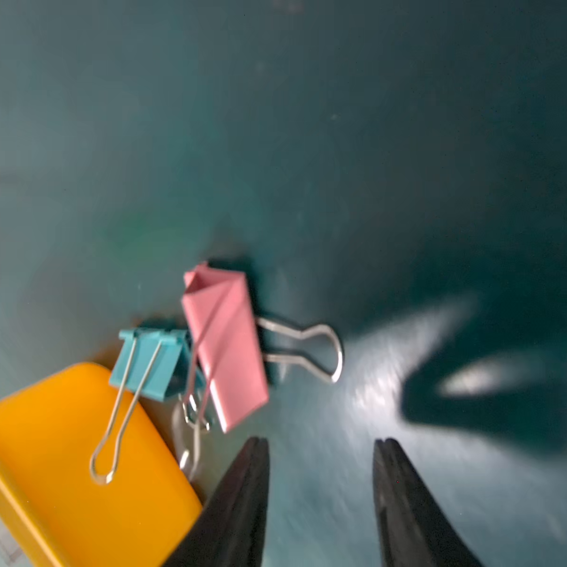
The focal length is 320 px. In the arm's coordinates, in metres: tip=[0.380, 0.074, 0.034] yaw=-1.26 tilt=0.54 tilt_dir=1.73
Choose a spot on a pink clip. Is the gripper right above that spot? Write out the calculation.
Pink clip: at (217, 296)
Where the gripper would land: (315, 458)
Gap right in the image ≈ -0.044 m
Gap up in the image ≈ 0.037 m
Image right, in the arm's axes = (cos(yaw), sin(yaw)) = (cos(-1.26), sin(-1.26)) = (0.306, -0.952)
Image up, in the arm's axes = (-sin(yaw), cos(yaw)) = (0.952, 0.306)
Move = gap right * image right + gap up * image up = -0.044 * (0.306, -0.952) + 0.037 * (0.952, 0.306) = (0.022, 0.053) m
Goal = tip + move = (0.380, 0.074) + (0.022, 0.053) = (0.402, 0.127) m
Distance to move = sqrt(0.022^2 + 0.053^2) = 0.057 m
Lined up (within 0.02 m)? 0.057 >= 0.02, so no
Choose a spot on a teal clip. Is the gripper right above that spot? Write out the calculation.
Teal clip: at (163, 382)
Where the gripper would land: (315, 458)
Gap right in the image ≈ -0.080 m
Gap up in the image ≈ -0.010 m (measured parallel to the ground, though from here the point appears above the landing spot)
Image right, in the arm's axes = (cos(yaw), sin(yaw)) = (cos(-1.26), sin(-1.26)) = (0.306, -0.952)
Image up, in the arm's axes = (-sin(yaw), cos(yaw)) = (0.952, 0.306)
Move = gap right * image right + gap up * image up = -0.080 * (0.306, -0.952) + (-0.010) * (0.952, 0.306) = (-0.034, 0.073) m
Goal = tip + move = (0.380, 0.074) + (-0.034, 0.073) = (0.346, 0.147) m
Distance to move = sqrt((-0.034)^2 + 0.073^2) = 0.081 m
Lined up (within 0.02 m)? 0.081 >= 0.02, so no
